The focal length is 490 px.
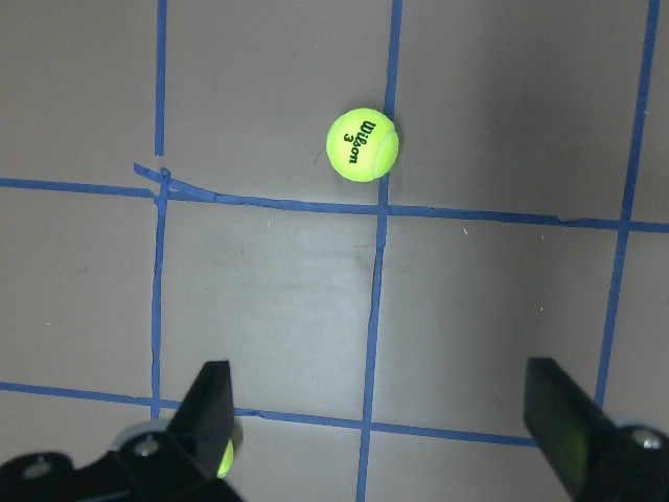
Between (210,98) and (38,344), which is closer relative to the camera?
(210,98)

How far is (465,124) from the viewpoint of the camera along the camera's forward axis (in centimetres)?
48.3

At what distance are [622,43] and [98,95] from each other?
1.717 feet

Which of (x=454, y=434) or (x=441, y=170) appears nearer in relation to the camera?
(x=441, y=170)

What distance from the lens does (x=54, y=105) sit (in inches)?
20.30

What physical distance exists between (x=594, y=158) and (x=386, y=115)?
207 millimetres

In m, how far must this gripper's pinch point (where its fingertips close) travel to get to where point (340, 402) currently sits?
0.396

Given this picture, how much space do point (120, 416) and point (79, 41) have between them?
41.1 centimetres

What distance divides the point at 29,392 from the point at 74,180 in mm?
255

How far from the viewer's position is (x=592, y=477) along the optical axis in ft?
0.264

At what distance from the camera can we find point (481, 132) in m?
0.483

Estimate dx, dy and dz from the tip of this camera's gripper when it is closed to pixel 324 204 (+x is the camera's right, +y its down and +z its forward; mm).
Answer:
(-31, -85, 346)

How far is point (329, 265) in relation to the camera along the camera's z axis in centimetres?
51.4

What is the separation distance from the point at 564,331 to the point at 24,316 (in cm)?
59.1

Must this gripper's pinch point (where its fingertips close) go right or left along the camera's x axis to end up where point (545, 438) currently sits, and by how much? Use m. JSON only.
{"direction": "right", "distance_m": 0.042}

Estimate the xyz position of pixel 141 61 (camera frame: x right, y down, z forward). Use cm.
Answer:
(-20.7, -19.3, 50.2)

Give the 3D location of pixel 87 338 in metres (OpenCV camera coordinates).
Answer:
(-0.288, 0.100, 0.549)

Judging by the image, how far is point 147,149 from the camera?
0.514m

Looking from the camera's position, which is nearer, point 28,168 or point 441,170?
point 441,170

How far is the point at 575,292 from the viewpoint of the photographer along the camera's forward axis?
0.496 meters

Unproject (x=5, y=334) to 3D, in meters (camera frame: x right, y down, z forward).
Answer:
(-0.386, 0.097, 0.557)

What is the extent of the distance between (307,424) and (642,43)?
0.510 meters

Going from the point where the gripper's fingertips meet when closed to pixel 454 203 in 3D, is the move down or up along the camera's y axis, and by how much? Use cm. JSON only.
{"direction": "up", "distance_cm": 8.5}

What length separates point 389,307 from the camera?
51.5 centimetres

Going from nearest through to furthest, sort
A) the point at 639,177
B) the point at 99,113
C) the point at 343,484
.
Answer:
the point at 639,177
the point at 99,113
the point at 343,484

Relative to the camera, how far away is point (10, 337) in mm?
557

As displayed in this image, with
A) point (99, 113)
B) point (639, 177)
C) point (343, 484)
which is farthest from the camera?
point (343, 484)
